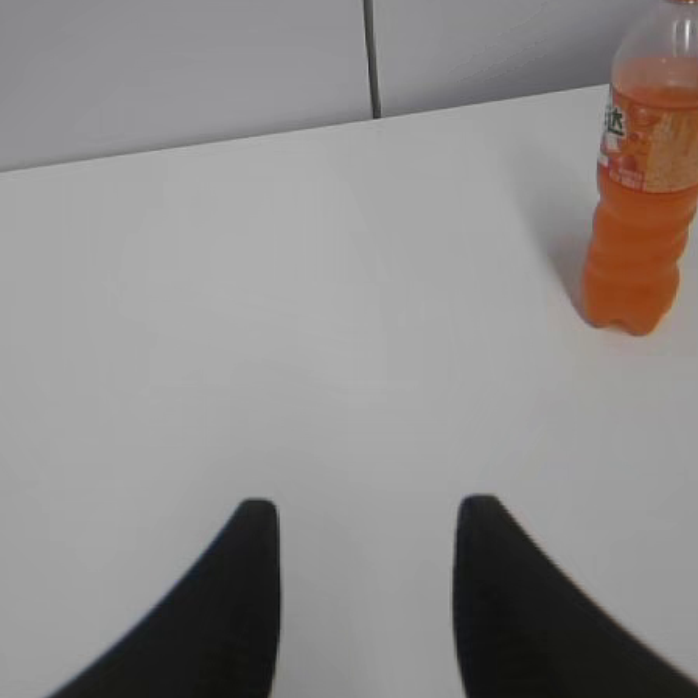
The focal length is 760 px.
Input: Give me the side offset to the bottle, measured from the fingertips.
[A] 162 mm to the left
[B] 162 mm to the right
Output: [B]
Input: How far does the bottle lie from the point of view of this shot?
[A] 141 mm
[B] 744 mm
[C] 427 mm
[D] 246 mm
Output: [C]
